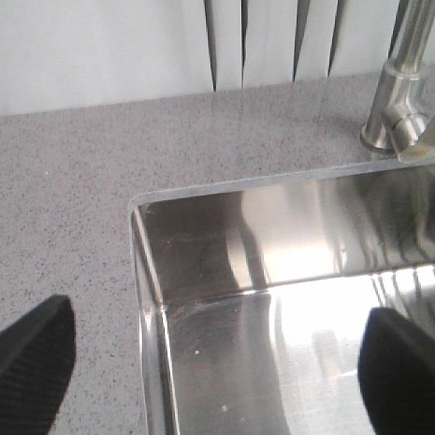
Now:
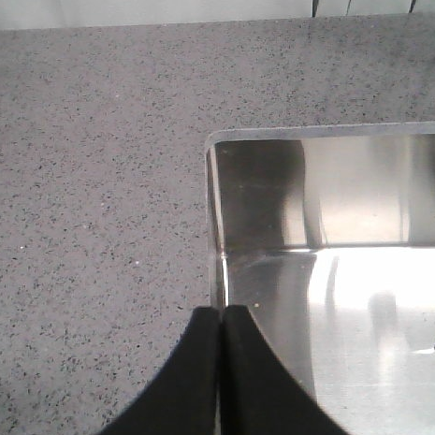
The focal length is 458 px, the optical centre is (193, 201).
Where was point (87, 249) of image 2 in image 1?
[24, 314]
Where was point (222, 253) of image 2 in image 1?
[161, 307]
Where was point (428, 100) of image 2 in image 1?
[312, 152]
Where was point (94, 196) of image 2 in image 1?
[29, 265]
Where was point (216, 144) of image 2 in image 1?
[139, 206]
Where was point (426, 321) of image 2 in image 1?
[347, 343]
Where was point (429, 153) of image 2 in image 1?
[320, 196]
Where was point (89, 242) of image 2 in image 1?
[25, 308]
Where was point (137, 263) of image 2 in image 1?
hidden
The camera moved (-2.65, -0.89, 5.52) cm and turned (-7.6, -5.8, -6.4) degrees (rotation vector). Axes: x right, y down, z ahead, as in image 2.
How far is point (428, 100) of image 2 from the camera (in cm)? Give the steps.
Same point in image 1: (312, 152)
Lens distortion: small
With the camera's turn undone = (312, 152) rotated by (7.6, 5.8, 6.4) degrees = (375, 104)
Parallax in x = 375 - 428 = -53 px
Pixels from centre = 375 - 193 = 182 px
Depth = (focal length * move right - pixels from centre * move ahead) / parallax = (458 * (-2.65) - 182 * 5.52) / (-53) = (-1213.7 - 1004.64) / (-53) = -2218.34 / (-53) = 41.9 cm
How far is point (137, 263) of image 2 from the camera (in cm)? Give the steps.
Same point in image 1: hidden, so can't triangulate
Estimated depth ~ 33.9 cm
